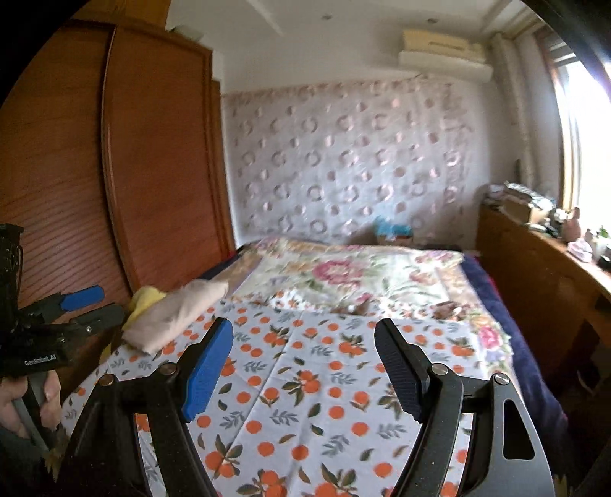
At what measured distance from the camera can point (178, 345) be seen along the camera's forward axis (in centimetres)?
39.0

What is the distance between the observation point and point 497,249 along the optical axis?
135.5cm

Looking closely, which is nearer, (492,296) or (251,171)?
(492,296)

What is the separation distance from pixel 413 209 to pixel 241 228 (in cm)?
163.5

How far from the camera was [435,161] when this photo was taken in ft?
5.28

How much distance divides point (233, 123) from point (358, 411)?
233.1 cm

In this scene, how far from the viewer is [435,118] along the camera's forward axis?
4.808ft

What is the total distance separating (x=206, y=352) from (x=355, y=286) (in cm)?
100.5

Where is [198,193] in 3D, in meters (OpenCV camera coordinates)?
(-0.547, -0.353, 1.115)

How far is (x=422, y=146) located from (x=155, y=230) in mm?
1932

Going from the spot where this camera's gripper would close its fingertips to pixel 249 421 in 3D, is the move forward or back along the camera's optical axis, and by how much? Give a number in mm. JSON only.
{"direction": "forward", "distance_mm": 127}

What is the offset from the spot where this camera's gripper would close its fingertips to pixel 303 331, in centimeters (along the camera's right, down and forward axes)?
(-0.2, 9.2, 29.7)

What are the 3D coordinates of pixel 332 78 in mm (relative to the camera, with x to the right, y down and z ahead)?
(239, -1542, 1554)

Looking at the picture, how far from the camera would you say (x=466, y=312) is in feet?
2.55

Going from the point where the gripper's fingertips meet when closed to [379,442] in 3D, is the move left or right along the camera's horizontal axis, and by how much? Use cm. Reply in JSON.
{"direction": "right", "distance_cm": 8.9}

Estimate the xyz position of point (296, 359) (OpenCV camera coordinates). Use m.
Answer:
(-0.013, 0.158, 0.364)

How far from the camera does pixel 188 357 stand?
85 millimetres

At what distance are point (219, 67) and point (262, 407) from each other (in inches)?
103.02

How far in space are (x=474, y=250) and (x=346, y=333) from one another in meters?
1.95

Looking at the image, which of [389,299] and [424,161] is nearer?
[389,299]

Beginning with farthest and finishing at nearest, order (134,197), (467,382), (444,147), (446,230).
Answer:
1. (446,230)
2. (444,147)
3. (134,197)
4. (467,382)

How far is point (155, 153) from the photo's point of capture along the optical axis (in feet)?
2.60

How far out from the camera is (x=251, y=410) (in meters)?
0.27

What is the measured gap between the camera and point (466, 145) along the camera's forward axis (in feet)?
4.83

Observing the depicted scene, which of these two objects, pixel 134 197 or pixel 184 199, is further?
pixel 184 199

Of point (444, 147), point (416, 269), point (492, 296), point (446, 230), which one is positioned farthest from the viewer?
point (446, 230)

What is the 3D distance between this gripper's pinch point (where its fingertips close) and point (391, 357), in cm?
5.1
